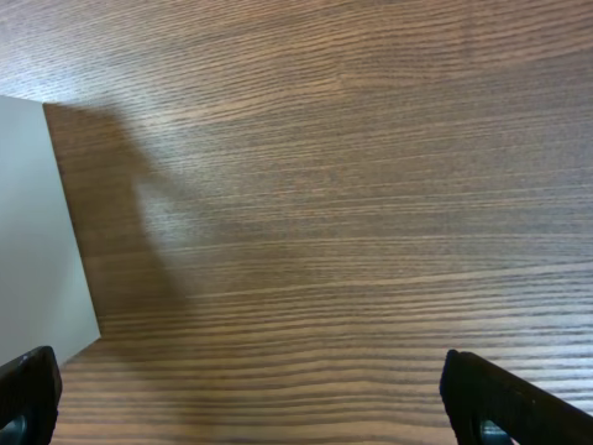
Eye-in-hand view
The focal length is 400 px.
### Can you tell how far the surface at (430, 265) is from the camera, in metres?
Roughly 0.264 metres.

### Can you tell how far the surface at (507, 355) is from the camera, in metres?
Roughly 0.267 metres.

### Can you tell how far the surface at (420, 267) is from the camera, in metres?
Roughly 0.265 metres.

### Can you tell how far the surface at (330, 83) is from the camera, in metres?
Roughly 0.255 metres.

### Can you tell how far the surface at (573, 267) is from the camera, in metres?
Roughly 0.254 metres.

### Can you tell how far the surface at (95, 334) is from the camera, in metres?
Roughly 0.299 metres.

